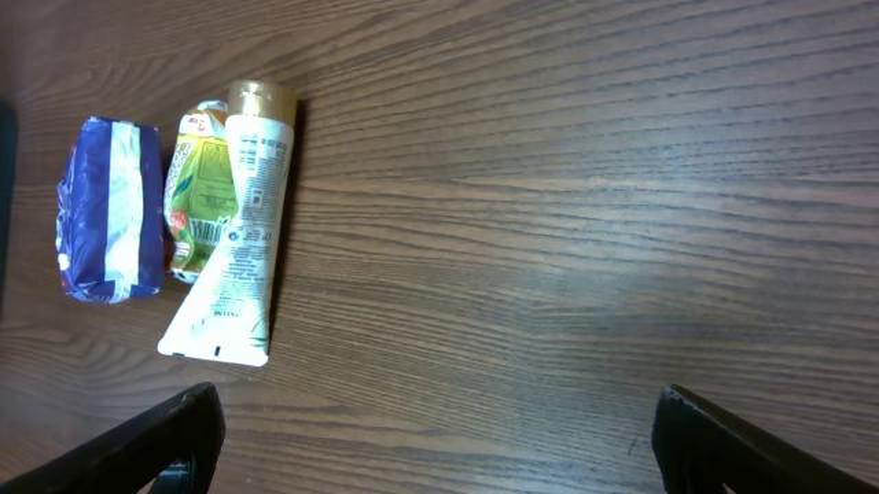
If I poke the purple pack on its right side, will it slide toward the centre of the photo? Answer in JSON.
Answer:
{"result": "no"}
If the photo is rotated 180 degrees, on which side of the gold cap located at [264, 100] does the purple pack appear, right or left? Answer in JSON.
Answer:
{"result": "right"}
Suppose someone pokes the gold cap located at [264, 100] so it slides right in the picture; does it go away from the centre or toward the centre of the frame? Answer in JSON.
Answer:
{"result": "toward the centre"}
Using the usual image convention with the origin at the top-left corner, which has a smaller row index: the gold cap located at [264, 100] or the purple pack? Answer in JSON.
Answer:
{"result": "the gold cap"}
